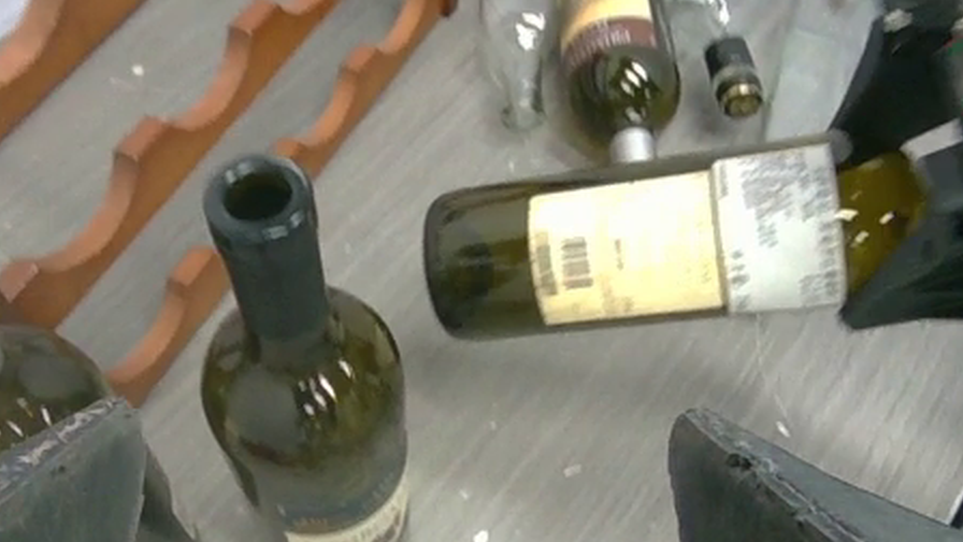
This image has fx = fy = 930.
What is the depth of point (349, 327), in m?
0.318
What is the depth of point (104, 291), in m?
0.576
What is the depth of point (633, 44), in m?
0.586
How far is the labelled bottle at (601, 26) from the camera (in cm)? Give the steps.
Actual size ~ 6.9 cm
Edges: (560, 36), (665, 13)
Apparent size = sqrt((665 - 560)**2 + (36 - 13)**2) = 107 px
Depth = focal length * actual size / apparent size = 930 * 6.9 / 107 = 60.0 cm
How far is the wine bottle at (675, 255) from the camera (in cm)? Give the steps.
Actual size ~ 6.6 cm
Edges: (667, 160), (681, 314)
Apparent size = sqrt((681 - 667)**2 + (314 - 160)**2) = 155 px
Depth = focal length * actual size / apparent size = 930 * 6.6 / 155 = 39.6 cm
